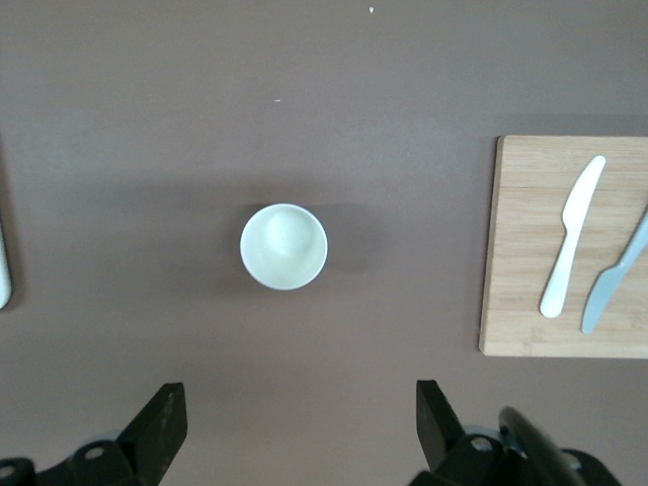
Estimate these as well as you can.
can u tell if the white knife at [569, 254] is left or right of gripper Answer: It's right for the white knife at [569, 254].
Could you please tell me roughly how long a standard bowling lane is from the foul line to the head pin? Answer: About 18 metres (60 feet).
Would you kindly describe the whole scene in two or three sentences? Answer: The view looks down on a plain grey surface with a round white object near the middle. On the right, a light wooden board holds a white knife and a pale blue one, while part of a pale object shows at the left edge. Black gripper parts are visible along the bottom.
Say how far the tool tip is from the wooden cutting board at [527, 254]. Answer: 334mm from the fingertips.
I'm aiming for the grey knife at [613, 285]: left or right from here? Answer: My answer: right.
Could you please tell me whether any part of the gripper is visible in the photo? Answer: Yes, it is.
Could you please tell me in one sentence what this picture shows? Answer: A robot gripper's camera looks down at a grey surface with a round white object and a wooden board holding two knives.
